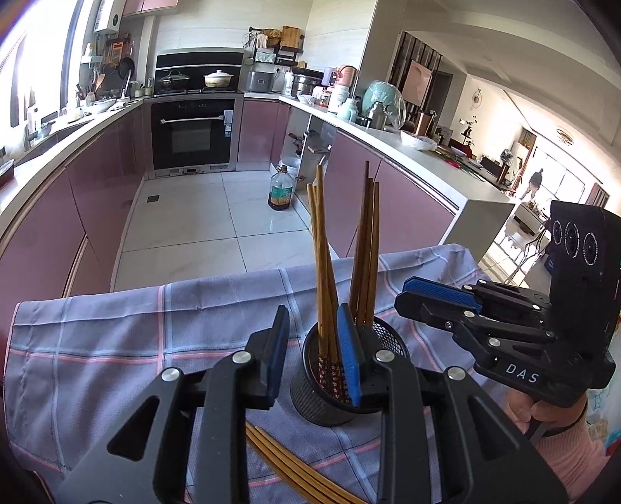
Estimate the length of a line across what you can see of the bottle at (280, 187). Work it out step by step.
Real size: about 33.6 cm
Edges: (276, 209), (286, 166)
Size in the image = sqrt((286 - 276)^2 + (209 - 166)^2) = 44 px
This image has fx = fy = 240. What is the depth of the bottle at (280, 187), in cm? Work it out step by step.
Depth = focal length * real size / size in the image = 240 * 33.6 / 44 = 183.3 cm
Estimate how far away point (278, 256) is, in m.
1.45
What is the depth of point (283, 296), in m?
0.31
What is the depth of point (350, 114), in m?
1.28
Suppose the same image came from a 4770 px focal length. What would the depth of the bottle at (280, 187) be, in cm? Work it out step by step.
Depth = focal length * real size / size in the image = 4770 * 33.6 / 44 = 3642.5 cm
